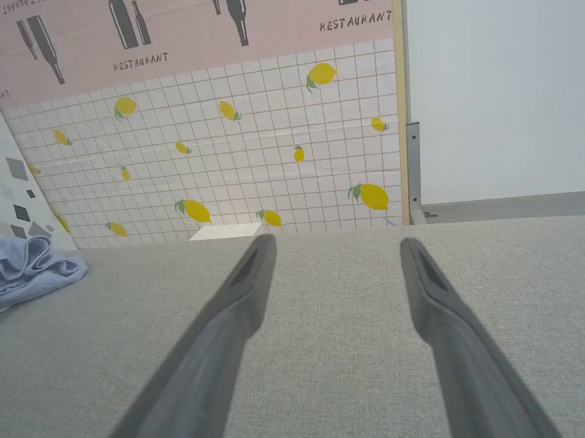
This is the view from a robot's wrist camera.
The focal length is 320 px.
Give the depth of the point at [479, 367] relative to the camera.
2.3 in
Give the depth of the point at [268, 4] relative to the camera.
30.2 in
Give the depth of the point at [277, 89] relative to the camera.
33.6 in
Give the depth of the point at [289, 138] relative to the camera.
35.7 in
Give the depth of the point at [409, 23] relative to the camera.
33.5 in
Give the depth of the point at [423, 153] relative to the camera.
39.6 in
